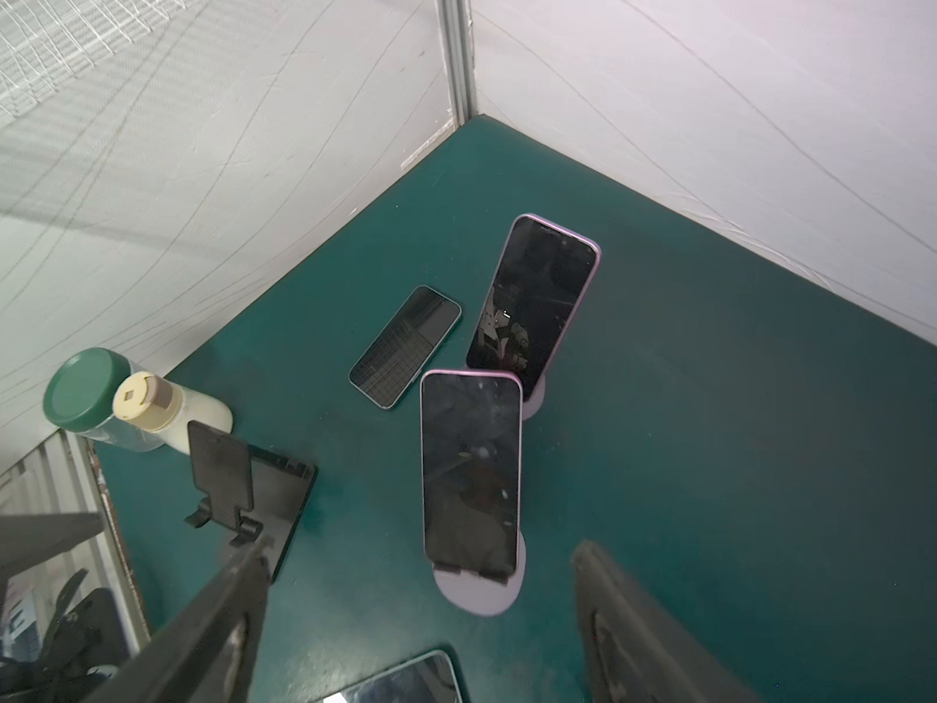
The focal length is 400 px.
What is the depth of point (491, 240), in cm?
52.9
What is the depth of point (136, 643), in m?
0.389
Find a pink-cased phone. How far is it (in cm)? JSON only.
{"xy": [448, 372], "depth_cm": 27.5}
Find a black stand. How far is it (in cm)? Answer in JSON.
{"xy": [238, 494], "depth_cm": 34.2}
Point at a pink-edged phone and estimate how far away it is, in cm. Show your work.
Location: (468, 401)
Opposite edges: (466, 571), (471, 370)
Size in the image = sqrt((471 - 466)^2 + (571 - 370)^2) = 201 px
Physical size ≈ 14.6 cm
Distance from the camera = focal length * physical size / size in the image = 400 * 14.6 / 201 = 29.1 cm
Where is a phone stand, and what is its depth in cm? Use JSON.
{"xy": [472, 591], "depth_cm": 35.1}
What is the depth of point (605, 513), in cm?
35.9
